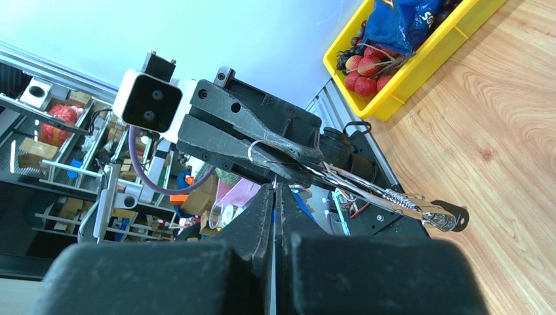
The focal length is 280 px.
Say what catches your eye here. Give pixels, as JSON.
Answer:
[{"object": "black-headed key", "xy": [452, 220]}]

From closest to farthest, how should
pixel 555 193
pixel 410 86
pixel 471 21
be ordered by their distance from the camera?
pixel 555 193
pixel 471 21
pixel 410 86

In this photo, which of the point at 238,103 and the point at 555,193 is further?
the point at 555,193

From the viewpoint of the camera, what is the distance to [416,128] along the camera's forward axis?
0.447 metres

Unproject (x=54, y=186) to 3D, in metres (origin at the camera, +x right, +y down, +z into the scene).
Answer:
(-3.065, 0.418, 3.872)

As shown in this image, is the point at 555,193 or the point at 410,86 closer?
the point at 555,193

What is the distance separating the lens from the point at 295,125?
219 millimetres

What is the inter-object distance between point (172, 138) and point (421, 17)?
385 millimetres

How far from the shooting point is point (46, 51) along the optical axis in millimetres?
582

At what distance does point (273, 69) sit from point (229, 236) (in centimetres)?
63.8

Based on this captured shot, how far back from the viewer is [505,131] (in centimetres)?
33.7

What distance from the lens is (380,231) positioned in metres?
0.438

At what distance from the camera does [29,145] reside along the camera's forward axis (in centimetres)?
371.0

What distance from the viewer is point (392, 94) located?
18.04 inches

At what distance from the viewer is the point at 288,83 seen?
0.707m

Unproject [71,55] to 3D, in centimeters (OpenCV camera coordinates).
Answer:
(-43.5, -21.4, 59.3)

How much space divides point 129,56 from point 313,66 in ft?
1.367
